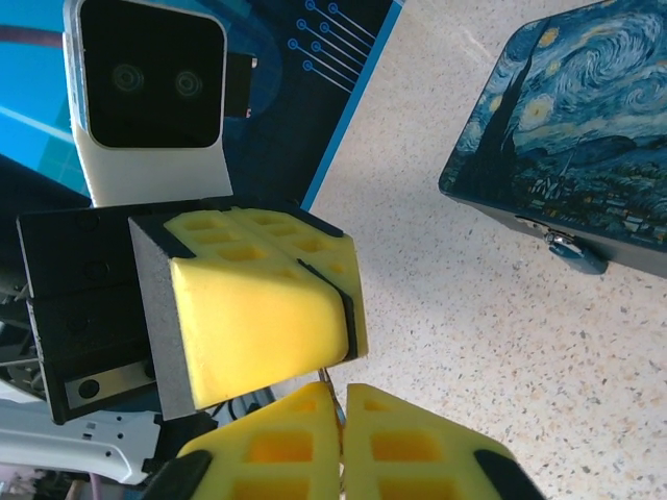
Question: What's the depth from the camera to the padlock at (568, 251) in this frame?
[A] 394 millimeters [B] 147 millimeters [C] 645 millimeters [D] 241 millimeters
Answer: [D]

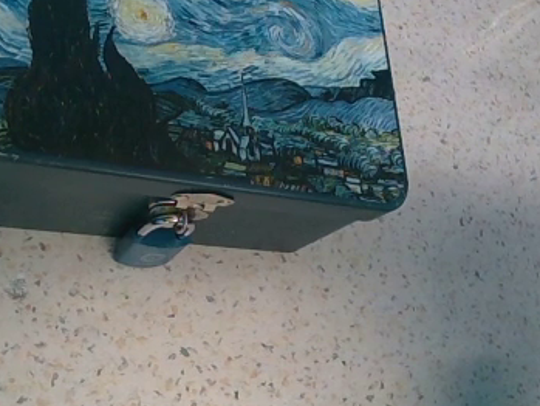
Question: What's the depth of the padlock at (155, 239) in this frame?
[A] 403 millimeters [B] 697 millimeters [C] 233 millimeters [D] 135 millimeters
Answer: [C]

